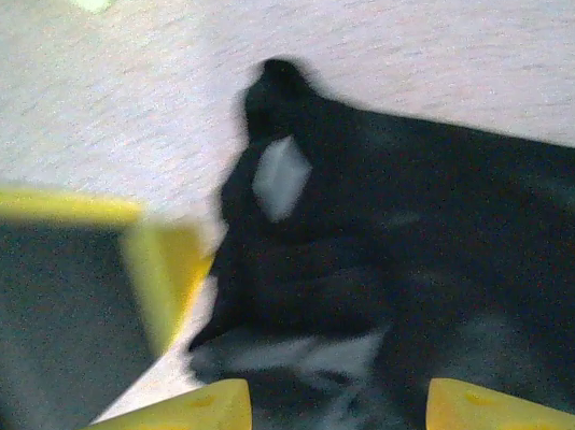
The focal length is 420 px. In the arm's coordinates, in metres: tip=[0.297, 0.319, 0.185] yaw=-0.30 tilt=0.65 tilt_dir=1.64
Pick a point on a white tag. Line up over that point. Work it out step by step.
White tag: at (283, 170)
Spot straight below the gripper: (403, 345)
Offset right in the image ≈ -0.059 m
Offset up in the image ≈ 0.094 m
Image right, in the arm's axes = (cos(yaw), sin(yaw)) = (cos(-0.30), sin(-0.30)) = (0.955, -0.296)
Image up, in the arm's axes = (-sin(yaw), cos(yaw)) = (0.296, 0.955)
Move = offset right * image right + offset up * image up = -0.059 * (0.955, -0.296) + 0.094 * (0.296, 0.955) = (-0.029, 0.107) m
Target = tip + move = (0.297, 0.319) + (-0.029, 0.107) = (0.268, 0.426) m
Length of the move = sqrt((-0.029)^2 + 0.107^2) = 0.111 m
Already lined up (within 0.02 m)? 0.111 >= 0.02, so no
